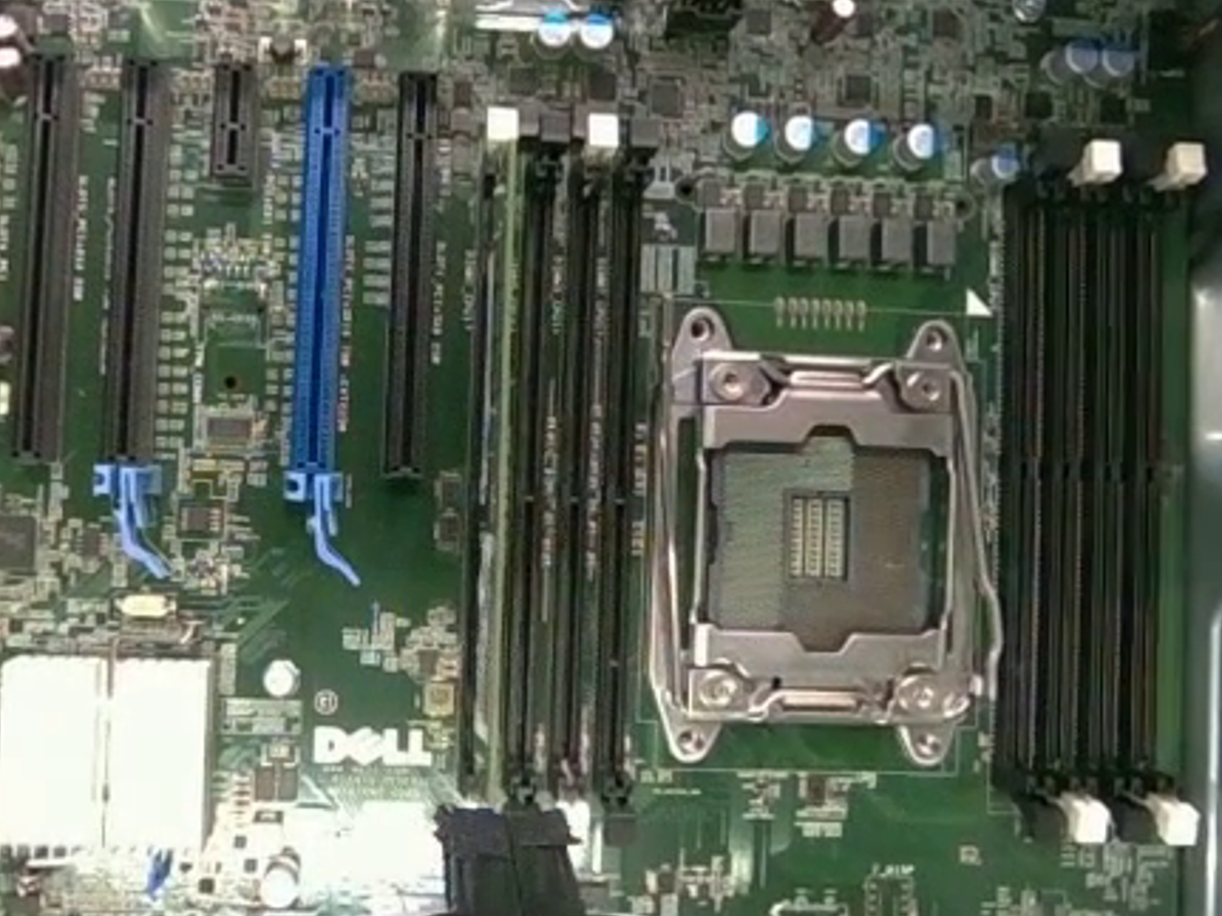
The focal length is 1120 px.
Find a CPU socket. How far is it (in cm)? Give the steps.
Position in the image: (815, 475)
Edge pixels: (812, 720), (817, 357)
Apparent size = sqrt((817 - 812)^2 + (720 - 357)^2) = 363 px
True size ≈ 8.3 cm
Distance from the camera = focal length * true size / apparent size = 1120 * 8.3 / 363 = 25.6 cm
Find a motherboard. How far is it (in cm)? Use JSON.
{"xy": [494, 353], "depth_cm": 25.0}
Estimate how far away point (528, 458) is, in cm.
25.5
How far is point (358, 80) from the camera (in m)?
0.259
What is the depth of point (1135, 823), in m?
0.243
